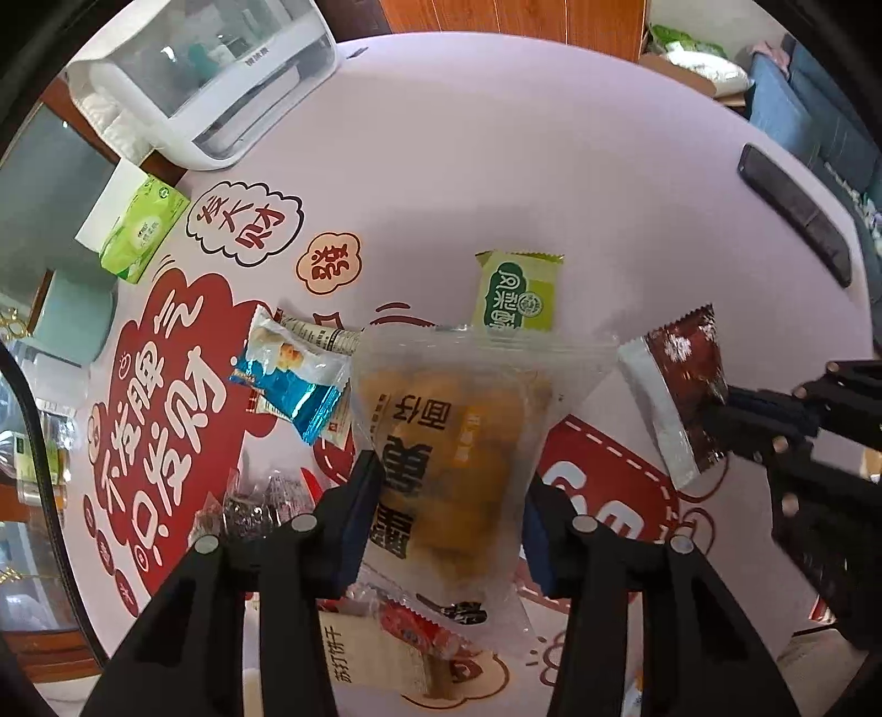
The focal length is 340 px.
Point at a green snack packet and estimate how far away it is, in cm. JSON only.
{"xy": [519, 293], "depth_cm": 16.6}
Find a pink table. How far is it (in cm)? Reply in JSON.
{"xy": [496, 138], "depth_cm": 21.8}
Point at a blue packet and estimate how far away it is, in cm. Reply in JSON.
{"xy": [292, 375], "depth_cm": 16.4}
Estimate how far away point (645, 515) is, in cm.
14.2
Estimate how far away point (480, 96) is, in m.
0.24
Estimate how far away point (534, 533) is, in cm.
8.6
